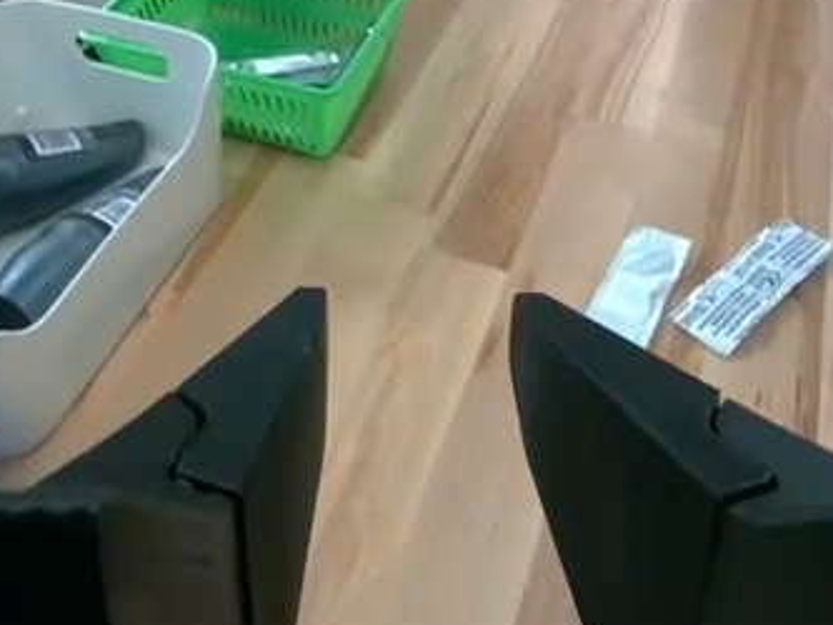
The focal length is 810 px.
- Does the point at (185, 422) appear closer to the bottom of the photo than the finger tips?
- yes
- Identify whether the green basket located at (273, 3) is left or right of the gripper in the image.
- left
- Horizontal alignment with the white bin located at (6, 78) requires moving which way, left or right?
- left
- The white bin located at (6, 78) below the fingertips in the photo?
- no
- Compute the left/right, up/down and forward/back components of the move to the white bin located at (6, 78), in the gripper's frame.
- 18.9 cm left, 2.9 cm down, 31.9 cm forward
